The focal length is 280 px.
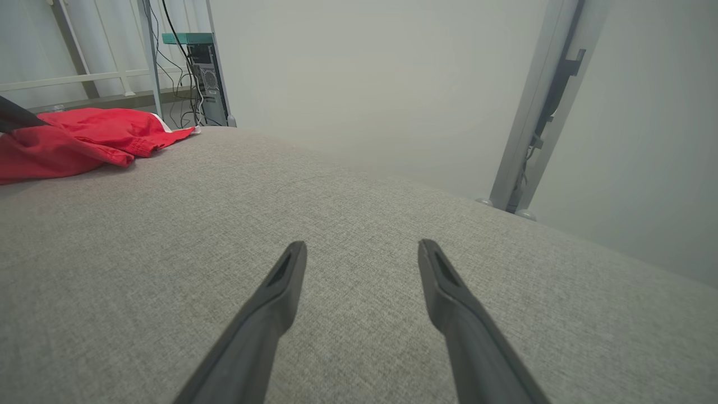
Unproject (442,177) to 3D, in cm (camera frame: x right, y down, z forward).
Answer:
(17.3, -9.7, 58.1)

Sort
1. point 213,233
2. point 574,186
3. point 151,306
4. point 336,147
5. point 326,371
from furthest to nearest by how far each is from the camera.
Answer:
point 336,147
point 574,186
point 213,233
point 151,306
point 326,371

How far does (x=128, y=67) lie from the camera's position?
181.8 cm

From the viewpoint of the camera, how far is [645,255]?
413mm

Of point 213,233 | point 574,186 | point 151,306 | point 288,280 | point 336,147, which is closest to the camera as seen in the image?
point 288,280

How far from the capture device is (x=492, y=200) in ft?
1.770

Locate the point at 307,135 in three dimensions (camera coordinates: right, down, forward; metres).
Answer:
(-0.150, -0.253, 0.793)

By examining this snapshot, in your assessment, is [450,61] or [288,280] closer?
[288,280]

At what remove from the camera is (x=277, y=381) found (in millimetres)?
110

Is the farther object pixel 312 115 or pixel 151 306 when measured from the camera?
pixel 312 115

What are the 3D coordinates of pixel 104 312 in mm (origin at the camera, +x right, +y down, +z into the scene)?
(-128, 45, 135)

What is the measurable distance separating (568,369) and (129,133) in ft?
1.530

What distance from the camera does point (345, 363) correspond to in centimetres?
11.7

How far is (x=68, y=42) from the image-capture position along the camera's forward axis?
155.0 cm

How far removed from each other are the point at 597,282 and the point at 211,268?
0.241m

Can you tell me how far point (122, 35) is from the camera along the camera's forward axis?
172.7 cm

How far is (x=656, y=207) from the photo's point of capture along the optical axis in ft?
1.263

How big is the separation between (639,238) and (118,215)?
2.135ft

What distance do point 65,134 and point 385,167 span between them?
53.9cm

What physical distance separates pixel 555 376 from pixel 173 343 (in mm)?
168

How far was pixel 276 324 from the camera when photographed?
3.04 inches

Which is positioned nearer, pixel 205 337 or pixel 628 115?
pixel 205 337

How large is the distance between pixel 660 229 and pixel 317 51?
730mm
